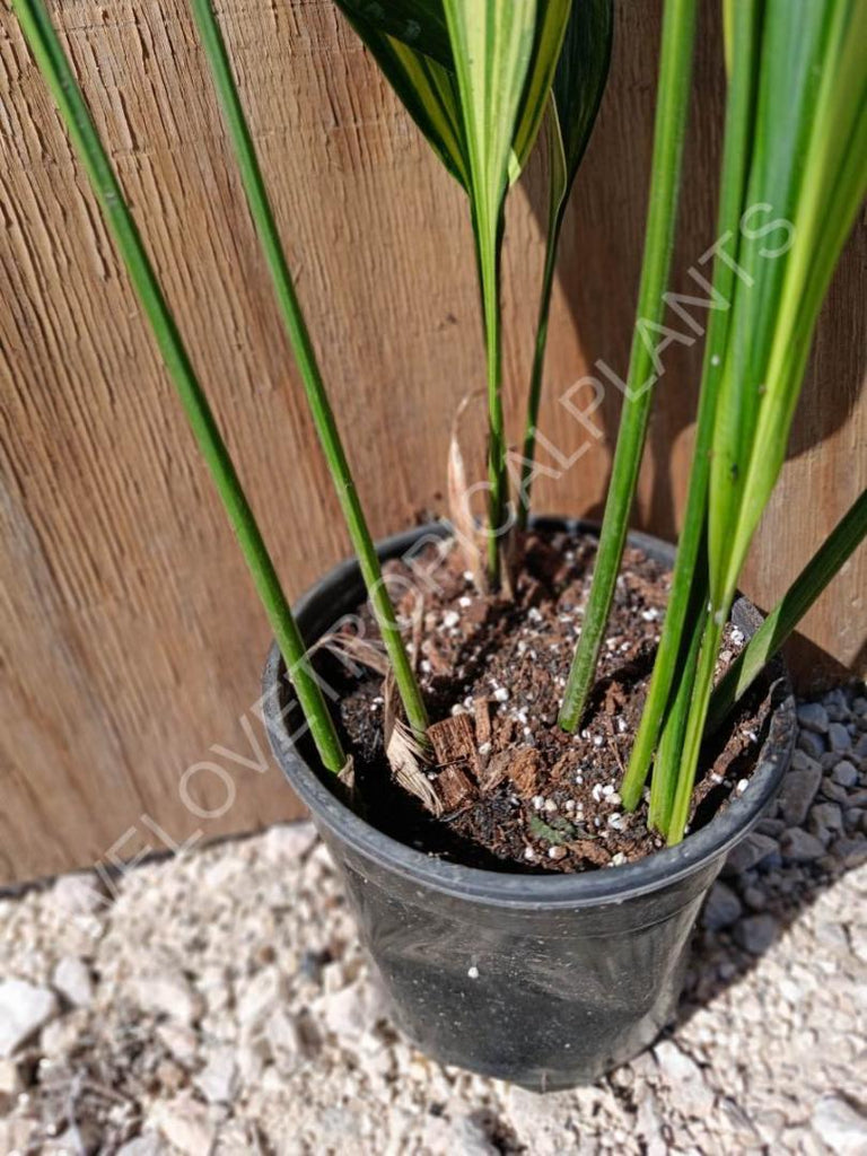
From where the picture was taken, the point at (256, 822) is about 63.1 centimetres away.
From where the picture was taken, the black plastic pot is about 42.6 centimetres away.
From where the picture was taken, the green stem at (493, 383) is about 45.8 centimetres away.
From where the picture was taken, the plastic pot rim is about 40.7 centimetres away.
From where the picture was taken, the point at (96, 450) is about 51.3 centimetres away.
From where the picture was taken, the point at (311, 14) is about 45.2 centimetres away.
